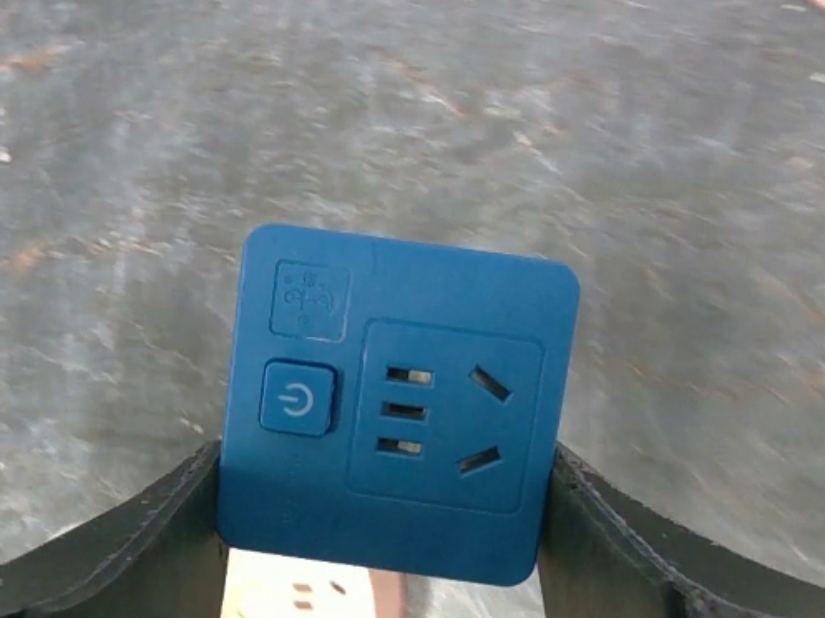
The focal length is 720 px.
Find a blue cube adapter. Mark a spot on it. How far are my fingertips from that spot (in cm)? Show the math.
Where the fingertips would meet: at (383, 455), depth ≈ 15.0 cm
Blue cube adapter: at (402, 338), depth ≈ 12.2 cm
Forward = object depth - fingertip depth = 12.2 - 15.0 = -2.8 cm
Right of the fingertips ≈ 0.3 cm
Down from the fingertips ≈ -2.3 cm
Distance = √(forward² + right² + down²) = √((-2.8)² + 0.3² + (-2.3)²) = 3.6 cm
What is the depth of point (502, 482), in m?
0.13
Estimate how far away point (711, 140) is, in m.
0.24
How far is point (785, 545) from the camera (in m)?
0.23
